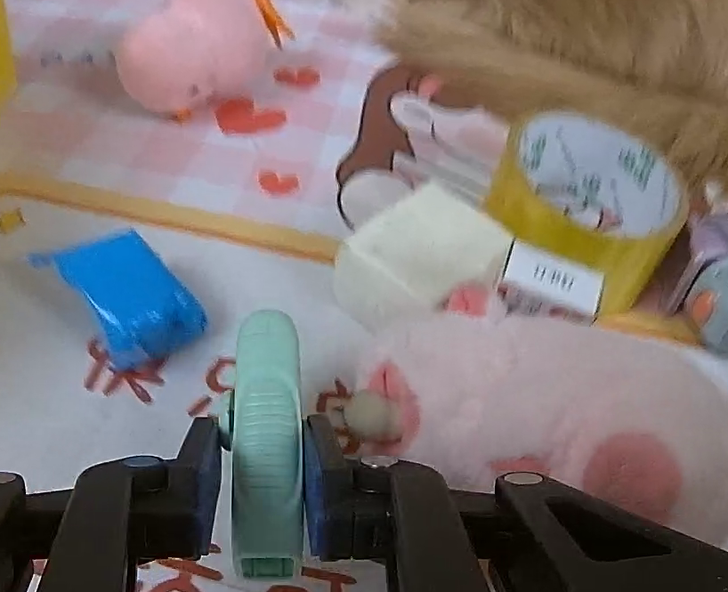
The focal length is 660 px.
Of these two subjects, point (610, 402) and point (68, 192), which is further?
point (68, 192)

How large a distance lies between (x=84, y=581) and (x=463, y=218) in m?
0.191

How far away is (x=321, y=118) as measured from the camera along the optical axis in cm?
31.3

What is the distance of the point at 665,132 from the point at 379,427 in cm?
26.5

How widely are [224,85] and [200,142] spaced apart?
0.031 meters

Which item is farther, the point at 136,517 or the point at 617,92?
the point at 617,92

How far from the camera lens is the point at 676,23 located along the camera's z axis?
1.015 feet

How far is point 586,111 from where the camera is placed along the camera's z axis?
1.090ft

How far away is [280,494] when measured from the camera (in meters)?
0.124

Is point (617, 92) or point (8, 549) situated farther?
point (617, 92)

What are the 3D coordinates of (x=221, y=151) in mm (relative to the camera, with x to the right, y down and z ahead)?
(-62, -64, 284)

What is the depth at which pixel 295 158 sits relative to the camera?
0.949ft

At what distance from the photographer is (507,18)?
345mm

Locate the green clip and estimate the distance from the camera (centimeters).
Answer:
(266, 441), 13.0 centimeters

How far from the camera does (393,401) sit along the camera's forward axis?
6.40 inches

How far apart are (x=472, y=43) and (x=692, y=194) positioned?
0.148 meters

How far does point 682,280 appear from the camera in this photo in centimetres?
24.8

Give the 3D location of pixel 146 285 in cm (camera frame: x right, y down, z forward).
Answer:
(-6.7, -0.3, 19.7)
